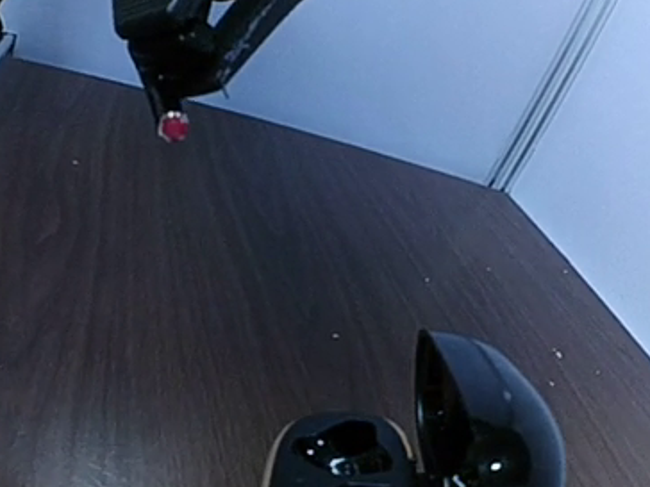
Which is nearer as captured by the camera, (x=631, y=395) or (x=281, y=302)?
(x=281, y=302)

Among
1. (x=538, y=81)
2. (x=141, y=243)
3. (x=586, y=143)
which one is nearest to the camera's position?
(x=141, y=243)

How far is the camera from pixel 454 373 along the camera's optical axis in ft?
0.28

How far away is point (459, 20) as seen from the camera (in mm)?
750

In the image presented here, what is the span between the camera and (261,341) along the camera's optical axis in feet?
1.23

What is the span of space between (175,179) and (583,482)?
39.8 cm

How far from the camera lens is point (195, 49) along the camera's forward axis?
11.3 centimetres

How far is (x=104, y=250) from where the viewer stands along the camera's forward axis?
379 mm

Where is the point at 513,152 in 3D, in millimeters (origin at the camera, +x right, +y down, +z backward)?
(289, -140, -893)

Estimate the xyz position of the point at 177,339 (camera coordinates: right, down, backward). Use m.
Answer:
(-0.086, 0.056, -0.343)

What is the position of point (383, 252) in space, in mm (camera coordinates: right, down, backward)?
(52, 8, -544)

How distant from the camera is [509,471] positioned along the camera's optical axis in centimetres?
6.9

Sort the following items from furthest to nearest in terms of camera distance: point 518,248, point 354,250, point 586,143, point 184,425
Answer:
point 586,143 → point 518,248 → point 354,250 → point 184,425

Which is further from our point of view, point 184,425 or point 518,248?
point 518,248

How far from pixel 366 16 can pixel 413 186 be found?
0.716 ft

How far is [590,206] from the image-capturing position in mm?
761

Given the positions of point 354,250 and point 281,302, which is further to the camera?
point 354,250

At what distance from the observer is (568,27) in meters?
0.80

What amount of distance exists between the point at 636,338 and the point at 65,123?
66.1 centimetres

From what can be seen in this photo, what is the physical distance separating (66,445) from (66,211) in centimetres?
19.6

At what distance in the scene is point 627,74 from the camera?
732mm

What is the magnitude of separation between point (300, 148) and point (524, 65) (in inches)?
15.01

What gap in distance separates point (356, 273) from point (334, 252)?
0.093 ft
